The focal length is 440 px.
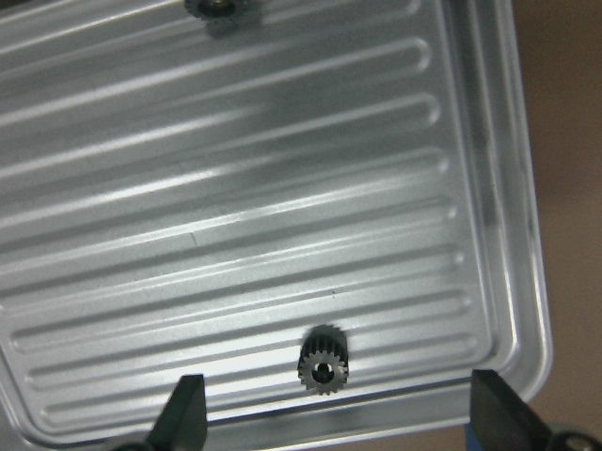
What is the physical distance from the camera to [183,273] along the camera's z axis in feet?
0.62

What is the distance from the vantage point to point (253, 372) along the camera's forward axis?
7.79 inches

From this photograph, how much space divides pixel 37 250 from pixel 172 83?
0.310 feet

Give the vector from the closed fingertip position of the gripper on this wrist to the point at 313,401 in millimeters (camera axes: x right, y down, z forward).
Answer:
(-7, 23, 40)

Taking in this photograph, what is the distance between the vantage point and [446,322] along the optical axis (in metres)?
0.19

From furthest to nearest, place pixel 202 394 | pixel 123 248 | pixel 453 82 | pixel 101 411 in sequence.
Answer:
pixel 101 411
pixel 123 248
pixel 453 82
pixel 202 394

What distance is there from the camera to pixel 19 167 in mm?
181

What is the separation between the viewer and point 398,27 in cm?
16.0

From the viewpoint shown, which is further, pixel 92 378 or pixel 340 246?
pixel 92 378

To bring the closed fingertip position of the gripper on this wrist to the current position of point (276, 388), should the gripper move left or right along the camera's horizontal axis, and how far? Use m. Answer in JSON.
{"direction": "left", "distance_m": 0.024}

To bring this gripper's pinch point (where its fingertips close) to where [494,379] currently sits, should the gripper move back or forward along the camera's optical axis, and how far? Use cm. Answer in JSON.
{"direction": "back", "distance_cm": 2.4}

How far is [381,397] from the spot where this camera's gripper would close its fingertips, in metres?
0.05

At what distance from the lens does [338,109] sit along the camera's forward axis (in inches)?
6.63

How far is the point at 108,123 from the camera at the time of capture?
0.17 metres

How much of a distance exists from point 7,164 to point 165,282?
8.0cm

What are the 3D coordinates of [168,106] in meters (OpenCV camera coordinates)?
(-0.053, -0.047, 0.171)

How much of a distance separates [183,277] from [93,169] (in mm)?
58

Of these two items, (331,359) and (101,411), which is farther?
(101,411)

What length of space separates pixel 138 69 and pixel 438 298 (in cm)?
15.2

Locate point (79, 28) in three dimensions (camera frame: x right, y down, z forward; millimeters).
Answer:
(-85, -75, 165)

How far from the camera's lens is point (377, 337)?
0.625 feet

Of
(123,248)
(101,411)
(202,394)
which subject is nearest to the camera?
(202,394)

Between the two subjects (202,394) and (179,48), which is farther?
(179,48)

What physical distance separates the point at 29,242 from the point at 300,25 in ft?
0.48

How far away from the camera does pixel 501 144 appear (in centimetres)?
16.6

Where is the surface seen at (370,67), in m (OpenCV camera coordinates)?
(0.025, -0.059, 0.164)

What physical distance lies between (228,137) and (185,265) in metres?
0.06
